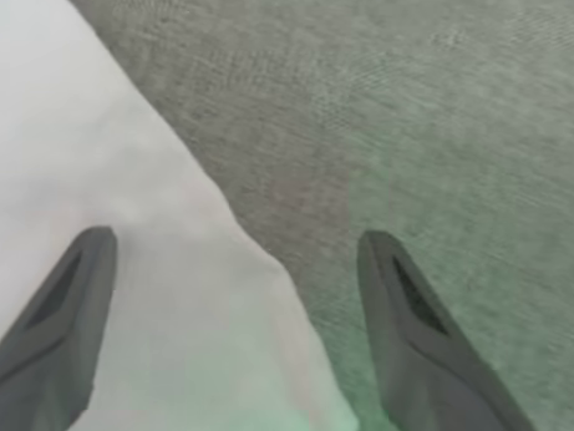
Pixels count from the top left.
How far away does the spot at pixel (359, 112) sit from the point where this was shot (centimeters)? 14.0cm
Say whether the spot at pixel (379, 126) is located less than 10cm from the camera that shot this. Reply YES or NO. NO
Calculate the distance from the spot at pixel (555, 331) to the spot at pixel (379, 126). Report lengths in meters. 0.064m
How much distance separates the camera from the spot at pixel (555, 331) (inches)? 6.1in
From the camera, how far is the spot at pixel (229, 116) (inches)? 5.2in
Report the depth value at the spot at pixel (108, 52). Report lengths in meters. 0.117m
